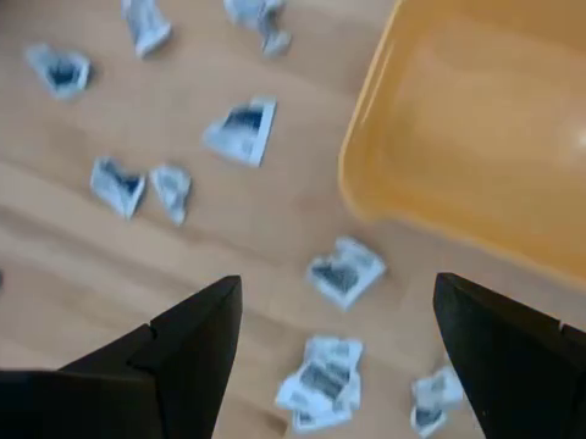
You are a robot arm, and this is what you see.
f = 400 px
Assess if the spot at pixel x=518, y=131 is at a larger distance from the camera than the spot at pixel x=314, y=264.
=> nope
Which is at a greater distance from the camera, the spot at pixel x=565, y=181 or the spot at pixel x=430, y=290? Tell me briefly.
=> Looks like the spot at pixel x=430, y=290.
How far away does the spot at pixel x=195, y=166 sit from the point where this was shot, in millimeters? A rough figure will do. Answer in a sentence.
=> The camera is 319 mm from the spot at pixel x=195, y=166.
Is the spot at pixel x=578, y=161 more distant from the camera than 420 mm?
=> nope
